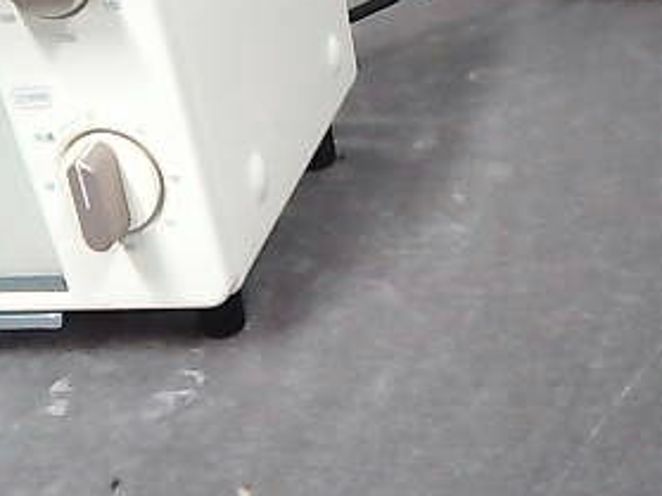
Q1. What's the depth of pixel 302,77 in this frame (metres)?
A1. 0.448 m.

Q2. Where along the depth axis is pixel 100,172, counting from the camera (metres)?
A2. 0.336 m.

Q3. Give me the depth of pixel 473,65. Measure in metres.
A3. 0.602 m.

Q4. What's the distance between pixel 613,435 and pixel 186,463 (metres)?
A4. 0.131 m.

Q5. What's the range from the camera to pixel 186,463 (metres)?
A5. 0.341 m.

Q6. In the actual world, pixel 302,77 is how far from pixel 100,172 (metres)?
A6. 0.136 m.

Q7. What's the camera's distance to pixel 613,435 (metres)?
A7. 0.321 m.

